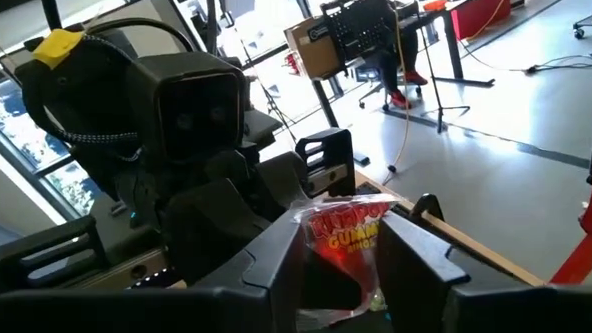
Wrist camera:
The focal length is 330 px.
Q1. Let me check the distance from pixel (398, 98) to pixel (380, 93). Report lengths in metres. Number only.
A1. 0.39

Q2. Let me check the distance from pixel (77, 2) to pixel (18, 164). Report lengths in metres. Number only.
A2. 1.60

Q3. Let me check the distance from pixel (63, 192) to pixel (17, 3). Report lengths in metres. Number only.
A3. 1.72

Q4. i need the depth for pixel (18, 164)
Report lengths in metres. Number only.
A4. 3.13

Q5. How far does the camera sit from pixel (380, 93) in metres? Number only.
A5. 3.58

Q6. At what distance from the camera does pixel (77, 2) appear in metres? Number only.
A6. 3.03

